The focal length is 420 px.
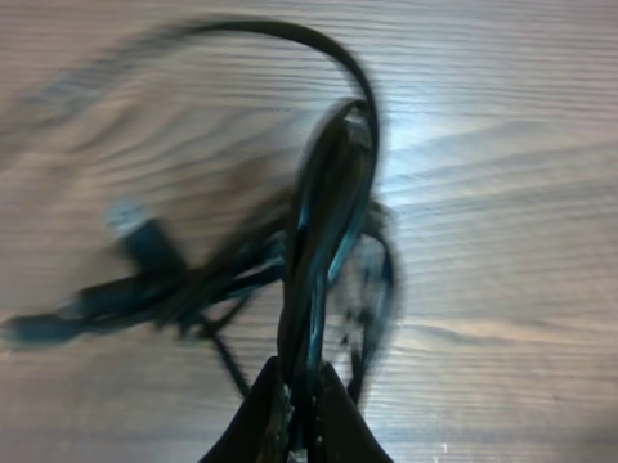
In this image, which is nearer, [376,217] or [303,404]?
[303,404]

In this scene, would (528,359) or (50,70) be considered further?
(528,359)

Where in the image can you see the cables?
(331, 220)

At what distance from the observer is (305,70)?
0.780 feet

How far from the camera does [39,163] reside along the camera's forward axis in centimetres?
23.5

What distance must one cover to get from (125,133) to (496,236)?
0.743 feet

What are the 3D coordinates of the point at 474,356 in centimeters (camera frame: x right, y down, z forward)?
(10.4, 7.9, 26.2)

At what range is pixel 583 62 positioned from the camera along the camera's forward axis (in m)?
0.245

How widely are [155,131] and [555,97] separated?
0.771ft

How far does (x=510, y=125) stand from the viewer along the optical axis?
0.247m

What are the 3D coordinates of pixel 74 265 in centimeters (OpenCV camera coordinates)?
(-13.7, 2.0, 24.2)

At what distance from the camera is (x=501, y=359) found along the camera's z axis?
0.263 m

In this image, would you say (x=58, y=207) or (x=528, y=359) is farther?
(x=528, y=359)

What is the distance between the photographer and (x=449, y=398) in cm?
26.4

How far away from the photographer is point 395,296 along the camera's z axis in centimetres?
25.5

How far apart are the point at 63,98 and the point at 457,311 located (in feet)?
0.860

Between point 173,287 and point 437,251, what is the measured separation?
0.159 metres

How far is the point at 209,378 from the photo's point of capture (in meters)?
0.254
